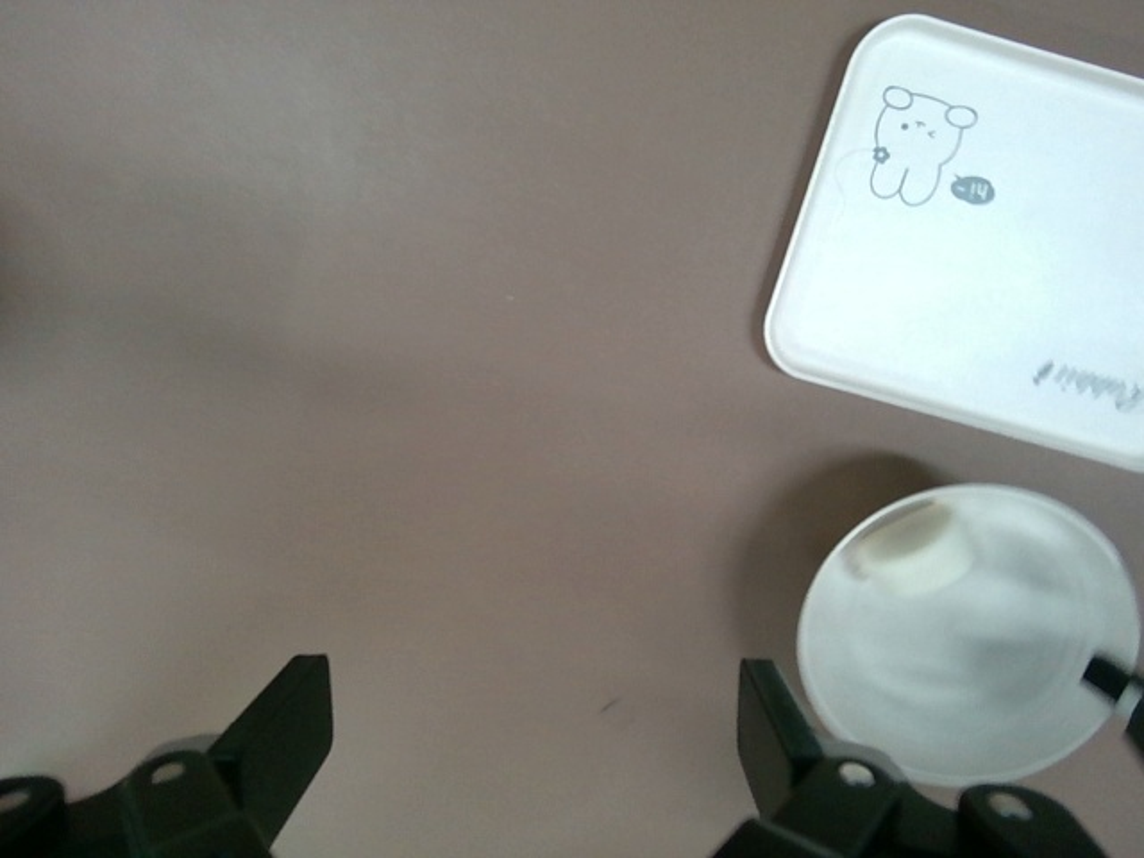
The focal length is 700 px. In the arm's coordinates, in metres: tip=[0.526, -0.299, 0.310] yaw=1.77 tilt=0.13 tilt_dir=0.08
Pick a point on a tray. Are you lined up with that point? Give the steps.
Tray: at (962, 272)
Where the gripper would land: (569, 426)
Offset right in the image ~ 0.256 m
Offset up in the image ~ 0.098 m
Image right, in the arm's axes = (cos(yaw), sin(yaw)) = (cos(1.77), sin(1.77)) = (-0.198, 0.980)
Image up, in the arm's axes = (-sin(yaw), cos(yaw)) = (-0.980, -0.198)
Move = offset right * image right + offset up * image up = 0.256 * (-0.198, 0.980) + 0.098 * (-0.980, -0.198) = (-0.147, 0.231) m
Goal = tip + move = (0.526, -0.299) + (-0.147, 0.231) = (0.379, -0.068) m
Length of the move = sqrt((-0.147)**2 + 0.231**2) = 0.274 m
Lined up (within 0.02 m)? 0.274 >= 0.02, so no
